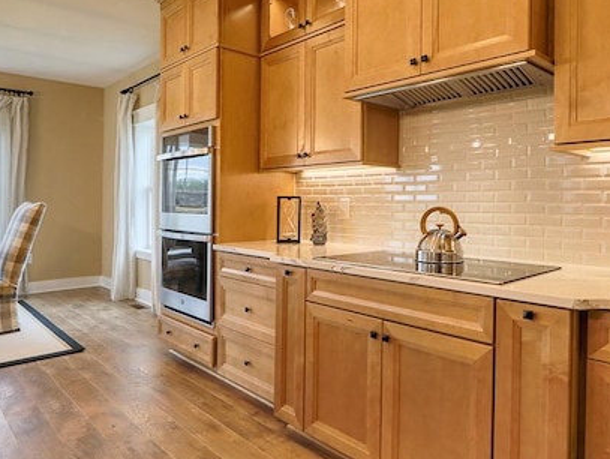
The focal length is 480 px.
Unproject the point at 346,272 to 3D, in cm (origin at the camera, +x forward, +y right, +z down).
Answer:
(202, 18, 18)

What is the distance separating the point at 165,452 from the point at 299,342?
0.80 metres

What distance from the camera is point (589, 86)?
64.5 inches

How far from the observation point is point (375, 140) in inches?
100

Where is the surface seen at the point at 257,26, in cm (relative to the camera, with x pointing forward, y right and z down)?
(317, -31, -133)

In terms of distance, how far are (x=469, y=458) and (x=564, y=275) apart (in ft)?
2.49

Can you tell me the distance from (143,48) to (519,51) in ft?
13.9

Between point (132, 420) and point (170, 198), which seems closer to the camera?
point (132, 420)

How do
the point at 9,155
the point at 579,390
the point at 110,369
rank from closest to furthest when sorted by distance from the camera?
1. the point at 579,390
2. the point at 110,369
3. the point at 9,155

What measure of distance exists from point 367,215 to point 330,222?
0.32m

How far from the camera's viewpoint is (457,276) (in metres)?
1.67

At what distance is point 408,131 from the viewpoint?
2627 mm

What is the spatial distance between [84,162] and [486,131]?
560cm

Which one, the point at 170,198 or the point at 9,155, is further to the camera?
the point at 9,155

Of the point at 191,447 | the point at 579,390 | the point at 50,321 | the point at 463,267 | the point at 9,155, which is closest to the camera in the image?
the point at 579,390

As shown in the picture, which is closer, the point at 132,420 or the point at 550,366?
the point at 550,366

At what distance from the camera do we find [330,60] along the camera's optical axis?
8.67 feet

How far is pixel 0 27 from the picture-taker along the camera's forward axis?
4433mm

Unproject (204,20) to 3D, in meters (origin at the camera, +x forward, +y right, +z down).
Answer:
(3.11, -0.63, -1.33)

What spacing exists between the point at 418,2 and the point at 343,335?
1.48m

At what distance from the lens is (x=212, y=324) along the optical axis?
3056mm

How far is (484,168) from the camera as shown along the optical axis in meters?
2.27

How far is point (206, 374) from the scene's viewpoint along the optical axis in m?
3.26
